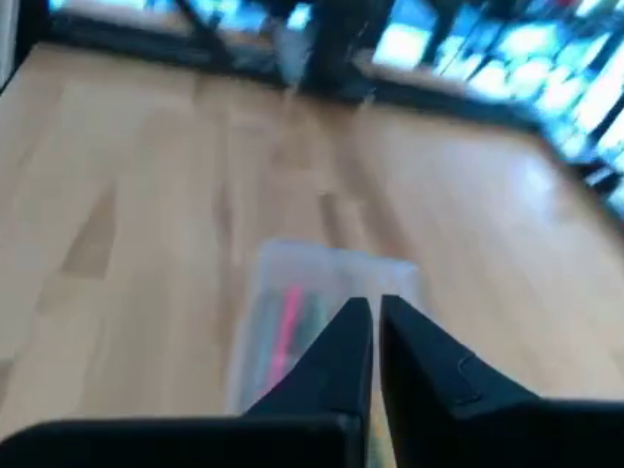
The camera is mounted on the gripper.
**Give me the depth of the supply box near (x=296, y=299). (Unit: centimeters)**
37.9 centimetres

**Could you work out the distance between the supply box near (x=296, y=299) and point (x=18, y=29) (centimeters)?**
43.6 centimetres

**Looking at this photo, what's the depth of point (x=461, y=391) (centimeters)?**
6.3 centimetres

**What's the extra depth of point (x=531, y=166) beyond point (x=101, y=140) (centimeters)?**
19.2 centimetres

